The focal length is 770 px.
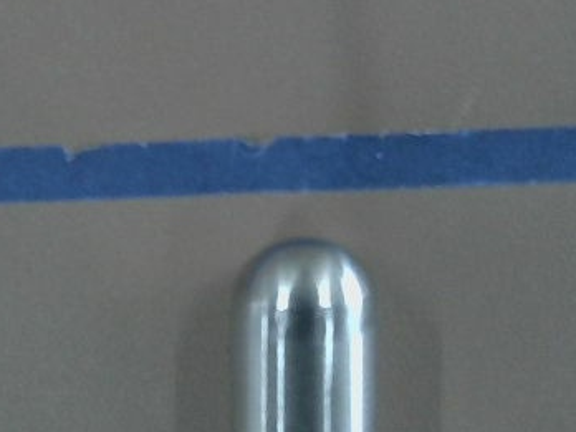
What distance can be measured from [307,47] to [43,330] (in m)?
0.070

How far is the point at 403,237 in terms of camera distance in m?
0.140

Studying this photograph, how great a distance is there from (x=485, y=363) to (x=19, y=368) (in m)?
0.088

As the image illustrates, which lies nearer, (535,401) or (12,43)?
(12,43)

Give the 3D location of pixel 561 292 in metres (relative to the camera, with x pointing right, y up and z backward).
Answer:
(0.050, -0.014, -0.144)

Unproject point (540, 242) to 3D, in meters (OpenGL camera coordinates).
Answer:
(0.046, -0.005, -0.142)

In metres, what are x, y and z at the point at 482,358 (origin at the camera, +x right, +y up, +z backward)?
(0.036, -0.027, -0.146)

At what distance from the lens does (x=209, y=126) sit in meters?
0.134

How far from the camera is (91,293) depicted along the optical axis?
139mm

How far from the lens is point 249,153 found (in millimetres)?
135

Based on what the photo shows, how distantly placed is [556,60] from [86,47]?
0.264 ft

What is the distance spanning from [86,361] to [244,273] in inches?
1.34

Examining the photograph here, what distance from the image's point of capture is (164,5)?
0.424 ft

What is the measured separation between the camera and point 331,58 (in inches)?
5.22

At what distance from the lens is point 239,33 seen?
131 mm

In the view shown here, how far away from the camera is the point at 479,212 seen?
5.52 inches

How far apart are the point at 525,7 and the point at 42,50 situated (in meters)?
0.082

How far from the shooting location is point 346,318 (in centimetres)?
13.8

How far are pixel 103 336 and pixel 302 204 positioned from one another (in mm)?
44
